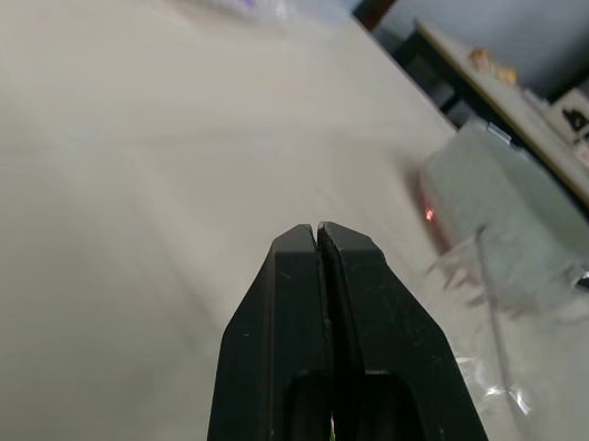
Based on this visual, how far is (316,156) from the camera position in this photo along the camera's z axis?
1.031 feet

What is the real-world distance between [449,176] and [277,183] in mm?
186

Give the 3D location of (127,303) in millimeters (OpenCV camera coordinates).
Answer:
(-56, 28, 145)

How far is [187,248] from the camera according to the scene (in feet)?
0.59

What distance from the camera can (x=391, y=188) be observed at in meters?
0.36

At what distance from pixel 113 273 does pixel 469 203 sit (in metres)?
0.29

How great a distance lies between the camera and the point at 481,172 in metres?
0.36

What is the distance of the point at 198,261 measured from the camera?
0.18 metres

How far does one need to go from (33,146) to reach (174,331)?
0.09m

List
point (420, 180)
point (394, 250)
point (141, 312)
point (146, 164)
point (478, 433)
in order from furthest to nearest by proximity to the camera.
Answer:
point (420, 180) > point (394, 250) > point (146, 164) > point (141, 312) > point (478, 433)

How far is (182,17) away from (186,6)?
0.03 m

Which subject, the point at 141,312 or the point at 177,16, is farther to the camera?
the point at 177,16

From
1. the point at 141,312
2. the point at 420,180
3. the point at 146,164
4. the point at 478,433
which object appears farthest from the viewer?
the point at 420,180

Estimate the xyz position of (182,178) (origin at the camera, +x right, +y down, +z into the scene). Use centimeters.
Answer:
(-5.3, -2.0, 20.4)

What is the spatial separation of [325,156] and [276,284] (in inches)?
10.29

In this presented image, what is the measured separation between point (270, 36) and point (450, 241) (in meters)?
0.25

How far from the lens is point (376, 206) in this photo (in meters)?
0.32

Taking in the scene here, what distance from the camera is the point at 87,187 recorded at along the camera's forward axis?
0.543 ft

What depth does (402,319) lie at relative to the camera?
0.07 meters

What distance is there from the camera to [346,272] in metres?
0.07

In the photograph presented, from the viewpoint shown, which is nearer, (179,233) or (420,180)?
(179,233)

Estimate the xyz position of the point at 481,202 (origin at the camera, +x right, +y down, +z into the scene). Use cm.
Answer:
(14.7, -1.5, 35.1)

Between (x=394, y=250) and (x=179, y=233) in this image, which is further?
(x=394, y=250)
